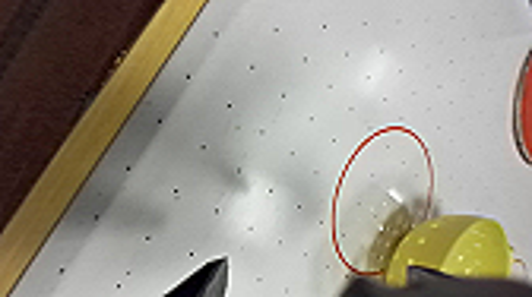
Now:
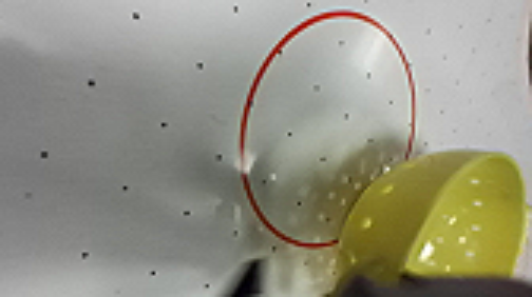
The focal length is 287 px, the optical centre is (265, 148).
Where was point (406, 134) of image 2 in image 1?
[426, 194]
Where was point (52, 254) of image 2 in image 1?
[247, 280]
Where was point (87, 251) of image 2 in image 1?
[261, 278]
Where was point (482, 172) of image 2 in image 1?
[478, 226]
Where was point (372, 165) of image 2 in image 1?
[404, 218]
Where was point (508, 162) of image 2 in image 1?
[493, 222]
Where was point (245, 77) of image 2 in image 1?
[338, 174]
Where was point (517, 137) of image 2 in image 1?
[506, 186]
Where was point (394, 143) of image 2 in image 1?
[419, 202]
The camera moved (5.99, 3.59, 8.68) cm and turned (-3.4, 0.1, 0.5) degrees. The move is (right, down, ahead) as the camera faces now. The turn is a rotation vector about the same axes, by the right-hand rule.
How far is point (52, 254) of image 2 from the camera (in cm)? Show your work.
In image 1: (247, 280)
Lens distortion: small
Corrected for the turn = (247, 280) rotated by (3.4, -0.1, -0.5) degrees = (248, 260)
Parallax in x = 248 - 52 = 196 px
Pixels from centre = 248 - 265 = -17 px
Depth = (focal length × move right - pixels from centre × move ahead) / parallax = (287 × 5.99 - (-17) × 8.68) / 196 = (1719.13 - (-147.56)) / 196 = 1866.69 / 196 = 9.5 cm
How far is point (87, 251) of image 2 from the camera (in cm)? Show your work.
In image 1: (261, 278)
Lens distortion: small
Corrected for the turn = (261, 278) rotated by (3.4, -0.1, -0.5) degrees = (262, 258)
Parallax in x = 262 - 87 = 175 px
Pixels from centre = 262 - 265 = -3 px
Depth = (focal length × move right - pixels from centre × move ahead) / parallax = (287 × 5.99 - (-3) × 8.68) / 175 = (1719.13 - (-26.04)) / 175 = 1745.17 / 175 = 10.0 cm
